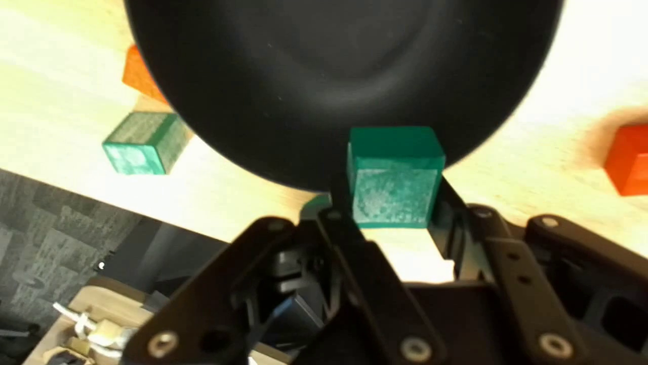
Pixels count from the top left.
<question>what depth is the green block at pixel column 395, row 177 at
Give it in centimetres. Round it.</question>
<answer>13</answer>
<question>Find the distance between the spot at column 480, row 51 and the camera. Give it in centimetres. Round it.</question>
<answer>18</answer>
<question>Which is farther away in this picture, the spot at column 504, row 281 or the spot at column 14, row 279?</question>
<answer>spot at column 14, row 279</answer>
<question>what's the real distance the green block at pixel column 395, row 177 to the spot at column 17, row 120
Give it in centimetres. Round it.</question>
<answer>30</answer>
